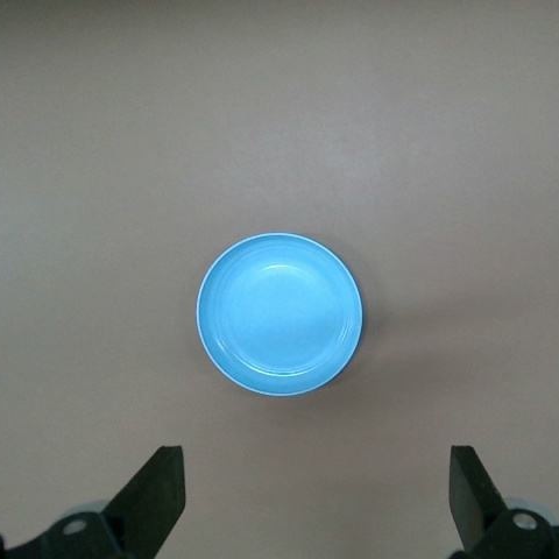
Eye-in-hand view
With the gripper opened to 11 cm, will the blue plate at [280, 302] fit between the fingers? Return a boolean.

False

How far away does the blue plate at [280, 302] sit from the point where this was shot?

Around 55.4 cm.

